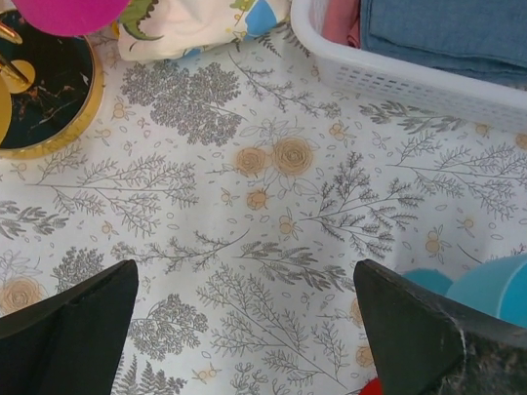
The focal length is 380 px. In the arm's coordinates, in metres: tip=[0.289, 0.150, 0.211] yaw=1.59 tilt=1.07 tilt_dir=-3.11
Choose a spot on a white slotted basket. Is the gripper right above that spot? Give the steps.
White slotted basket: at (473, 95)
Where the gripper would land: (253, 283)
Offset right in the image ≈ 0.161 m
Offset up in the image ≈ 0.131 m
Image right, in the arm's axes = (cos(yaw), sin(yaw)) = (cos(1.59), sin(1.59)) = (-0.019, 1.000)
Image up, in the arm's axes = (-sin(yaw), cos(yaw)) = (-1.000, -0.019)
Move = offset right × image right + offset up × image up = 0.161 × (-0.019, 1.000) + 0.131 × (-1.000, -0.019) = (-0.134, 0.159) m
Goal = tip + move = (0.289, 0.150) + (-0.134, 0.159) = (0.155, 0.309) m
Length of the move = √((-0.134)² + 0.159²) = 0.208 m
Lined up (within 0.02 m)? 0.208 ≥ 0.02, so no
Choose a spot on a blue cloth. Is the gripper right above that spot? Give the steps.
Blue cloth: at (484, 29)
Where the gripper would land: (253, 283)
Offset right in the image ≈ 0.211 m
Offset up in the image ≈ 0.226 m
Image right, in the arm's axes = (cos(yaw), sin(yaw)) = (cos(1.59), sin(1.59)) = (-0.019, 1.000)
Image up, in the arm's axes = (-sin(yaw), cos(yaw)) = (-1.000, -0.019)
Move = offset right × image right + offset up × image up = 0.211 × (-0.019, 1.000) + 0.226 × (-1.000, -0.019) = (-0.230, 0.207) m
Goal = tip + move = (0.289, 0.150) + (-0.230, 0.207) = (0.059, 0.357) m
Length of the move = √((-0.230)² + 0.207²) = 0.309 m
Lined up (within 0.02 m)? 0.309 ≥ 0.02, so no
